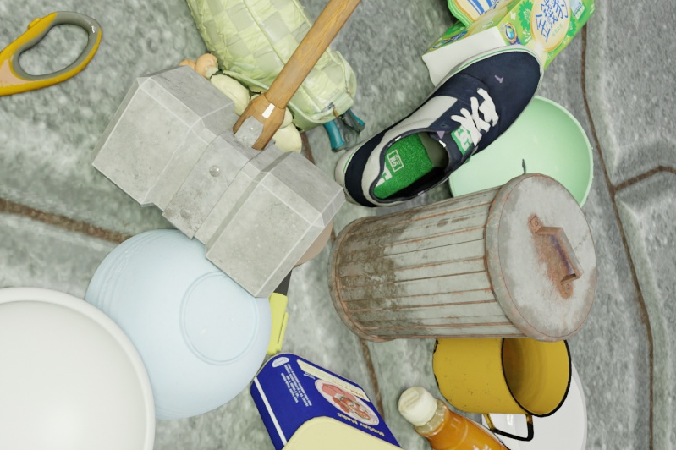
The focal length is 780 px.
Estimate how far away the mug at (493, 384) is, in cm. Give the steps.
Opposite edges: (434, 377), (572, 377)
Physical size ≈ 13.5 cm
Size in pixels = 572 - 434 = 138 px
Distance from the camera = focal length × physical size / size in pixels = 780 × 13.5 / 138 = 76.3 cm
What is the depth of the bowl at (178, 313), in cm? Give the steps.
Opposite edges: (137, 234), (236, 396)
Physical size ≈ 14.2 cm
Size in pixels = √((236 - 137)² + (396 - 234)²) = 190 px
Distance from the camera = focal length × physical size / size in pixels = 780 × 14.2 / 190 = 58.3 cm
